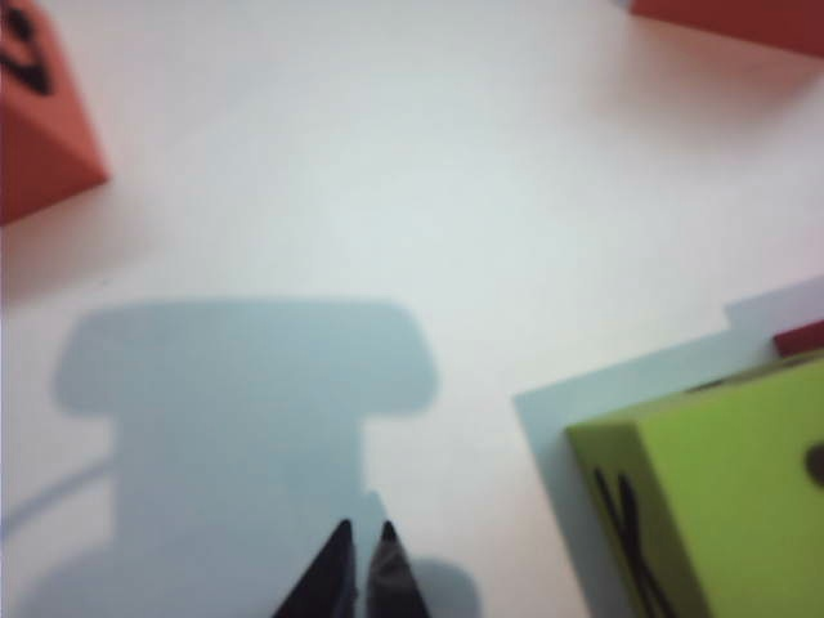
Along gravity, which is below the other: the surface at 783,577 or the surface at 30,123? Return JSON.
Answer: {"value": "surface at 30,123"}
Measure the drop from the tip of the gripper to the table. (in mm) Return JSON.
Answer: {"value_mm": 33}
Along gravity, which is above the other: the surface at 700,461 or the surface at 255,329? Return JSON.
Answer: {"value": "surface at 700,461"}
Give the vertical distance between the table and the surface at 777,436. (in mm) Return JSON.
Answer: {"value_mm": 51}
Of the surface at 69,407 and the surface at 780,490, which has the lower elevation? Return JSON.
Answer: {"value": "surface at 69,407"}
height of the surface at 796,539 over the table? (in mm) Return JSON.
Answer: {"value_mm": 51}
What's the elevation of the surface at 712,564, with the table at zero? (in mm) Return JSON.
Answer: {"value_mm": 51}
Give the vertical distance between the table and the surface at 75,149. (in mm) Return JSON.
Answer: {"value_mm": 15}
